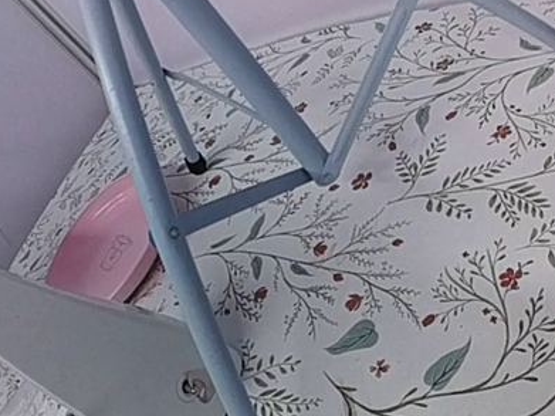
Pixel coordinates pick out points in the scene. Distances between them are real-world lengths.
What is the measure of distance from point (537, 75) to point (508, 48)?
0.159ft

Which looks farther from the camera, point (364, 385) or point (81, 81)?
point (81, 81)

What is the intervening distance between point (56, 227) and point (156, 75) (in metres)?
0.428

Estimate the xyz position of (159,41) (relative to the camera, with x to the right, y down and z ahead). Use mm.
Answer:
(-192, -272, 746)

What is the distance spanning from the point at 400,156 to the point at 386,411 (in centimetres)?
18.4

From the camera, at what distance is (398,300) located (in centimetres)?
27.2

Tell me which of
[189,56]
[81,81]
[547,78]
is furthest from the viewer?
[81,81]

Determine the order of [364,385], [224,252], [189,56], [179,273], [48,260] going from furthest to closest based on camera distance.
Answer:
[189,56] > [48,260] > [224,252] > [364,385] > [179,273]

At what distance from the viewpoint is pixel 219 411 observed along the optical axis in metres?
0.286

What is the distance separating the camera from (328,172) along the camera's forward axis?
1.023 feet

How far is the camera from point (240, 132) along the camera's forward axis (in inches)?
19.82

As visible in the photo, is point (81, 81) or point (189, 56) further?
point (81, 81)

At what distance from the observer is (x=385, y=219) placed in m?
0.317

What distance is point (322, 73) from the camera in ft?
1.594

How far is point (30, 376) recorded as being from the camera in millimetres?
215

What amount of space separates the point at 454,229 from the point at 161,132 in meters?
0.458

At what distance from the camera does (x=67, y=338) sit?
0.230 metres

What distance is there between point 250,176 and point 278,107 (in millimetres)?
168

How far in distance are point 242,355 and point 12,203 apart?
65.9cm

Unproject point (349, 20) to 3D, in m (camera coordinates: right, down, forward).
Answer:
(0.085, -0.230, 0.558)

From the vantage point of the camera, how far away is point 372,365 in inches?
10.04

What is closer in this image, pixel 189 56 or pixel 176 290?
pixel 176 290

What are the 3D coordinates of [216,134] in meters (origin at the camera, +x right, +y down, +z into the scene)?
(-0.068, -0.082, 0.535)
